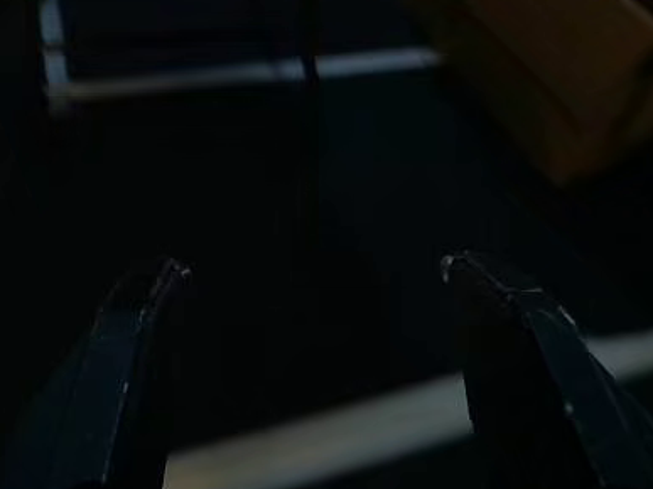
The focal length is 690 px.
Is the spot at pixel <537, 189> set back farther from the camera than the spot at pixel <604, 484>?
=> yes
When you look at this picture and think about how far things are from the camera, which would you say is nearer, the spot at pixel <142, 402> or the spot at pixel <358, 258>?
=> the spot at pixel <142, 402>
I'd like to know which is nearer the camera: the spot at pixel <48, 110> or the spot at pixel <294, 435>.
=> the spot at pixel <294, 435>
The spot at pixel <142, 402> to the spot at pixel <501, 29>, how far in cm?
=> approximately 103.7 cm
